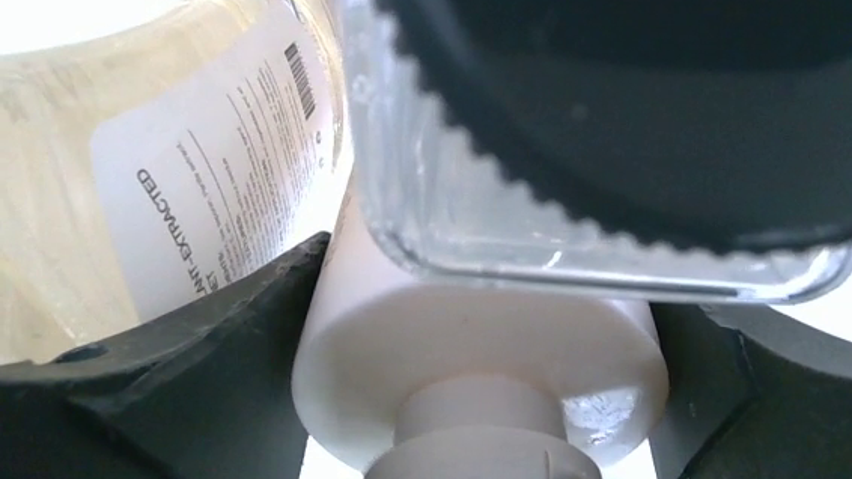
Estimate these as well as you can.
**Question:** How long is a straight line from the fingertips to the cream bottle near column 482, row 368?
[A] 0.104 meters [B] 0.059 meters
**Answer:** [B] 0.059 meters

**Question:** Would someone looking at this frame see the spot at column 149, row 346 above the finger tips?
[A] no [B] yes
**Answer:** [A] no

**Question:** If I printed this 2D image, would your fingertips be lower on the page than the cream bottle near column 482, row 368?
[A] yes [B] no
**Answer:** [B] no

